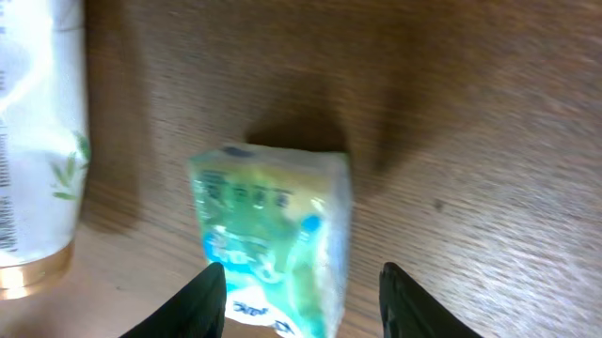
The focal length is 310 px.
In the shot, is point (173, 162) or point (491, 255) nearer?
point (491, 255)

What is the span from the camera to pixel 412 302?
6.8cm

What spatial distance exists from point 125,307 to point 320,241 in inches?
8.67

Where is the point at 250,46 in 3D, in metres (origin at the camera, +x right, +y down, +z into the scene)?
(-0.018, -0.045, 0.113)

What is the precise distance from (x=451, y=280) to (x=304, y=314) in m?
0.06

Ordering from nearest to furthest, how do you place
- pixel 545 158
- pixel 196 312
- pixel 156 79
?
pixel 196 312
pixel 545 158
pixel 156 79

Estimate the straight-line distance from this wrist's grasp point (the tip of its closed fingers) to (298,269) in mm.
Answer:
5

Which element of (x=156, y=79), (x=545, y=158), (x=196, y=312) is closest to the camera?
(x=196, y=312)

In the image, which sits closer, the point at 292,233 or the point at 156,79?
the point at 292,233

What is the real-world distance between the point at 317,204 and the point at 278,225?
1.4cm

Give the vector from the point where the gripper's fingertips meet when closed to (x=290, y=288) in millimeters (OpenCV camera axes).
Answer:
(-3, 6, 9)

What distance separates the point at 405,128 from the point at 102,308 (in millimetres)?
285

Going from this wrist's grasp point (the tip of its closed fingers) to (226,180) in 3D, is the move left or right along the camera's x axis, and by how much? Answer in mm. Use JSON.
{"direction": "left", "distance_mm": 23}

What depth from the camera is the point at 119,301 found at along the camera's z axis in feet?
0.78

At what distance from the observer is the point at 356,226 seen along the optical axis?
0.419ft

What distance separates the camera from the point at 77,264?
0.787 ft

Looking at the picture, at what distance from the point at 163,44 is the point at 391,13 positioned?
93mm

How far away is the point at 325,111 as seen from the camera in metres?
0.11

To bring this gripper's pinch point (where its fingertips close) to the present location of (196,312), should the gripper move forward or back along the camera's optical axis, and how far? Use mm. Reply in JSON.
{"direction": "back", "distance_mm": 23}

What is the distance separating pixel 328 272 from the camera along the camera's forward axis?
103 mm

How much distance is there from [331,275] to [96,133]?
0.487 feet

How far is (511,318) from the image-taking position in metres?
0.12

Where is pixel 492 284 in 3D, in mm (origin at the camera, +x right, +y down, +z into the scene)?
(74, 45, 115)

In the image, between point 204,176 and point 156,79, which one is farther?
point 156,79

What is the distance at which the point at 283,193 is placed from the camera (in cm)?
9.3

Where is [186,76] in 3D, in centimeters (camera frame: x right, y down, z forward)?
(-4.7, -3.9, 12.9)

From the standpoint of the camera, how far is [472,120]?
0.10 meters
